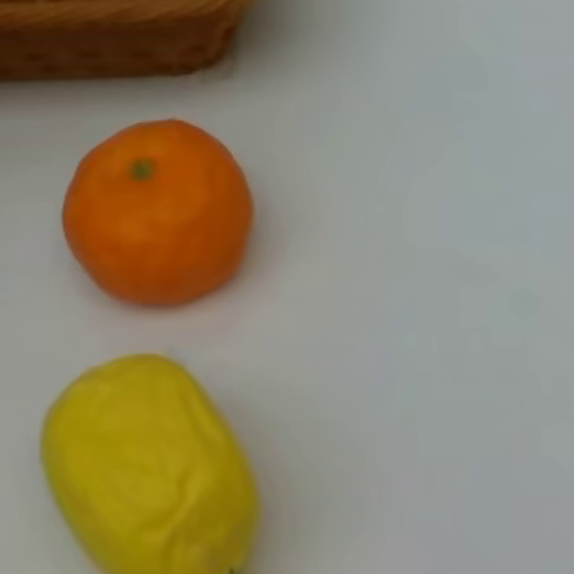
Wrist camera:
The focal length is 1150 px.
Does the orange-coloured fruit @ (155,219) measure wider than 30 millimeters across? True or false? True.
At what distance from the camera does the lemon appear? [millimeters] 347 millimeters.
